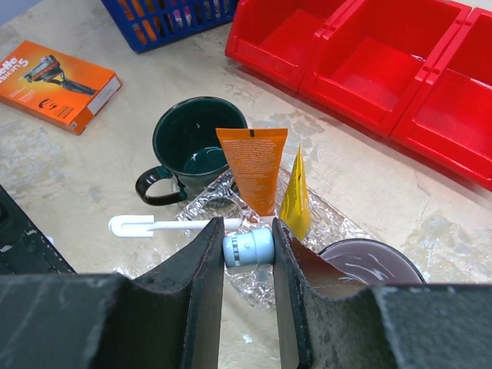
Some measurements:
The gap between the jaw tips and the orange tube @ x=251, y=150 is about 0.073 m.
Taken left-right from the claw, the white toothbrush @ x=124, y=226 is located 0.085 m left.
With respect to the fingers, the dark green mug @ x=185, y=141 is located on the left.
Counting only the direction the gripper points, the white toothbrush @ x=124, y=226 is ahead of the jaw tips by 0.028 m.
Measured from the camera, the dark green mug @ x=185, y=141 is 0.329 m away.
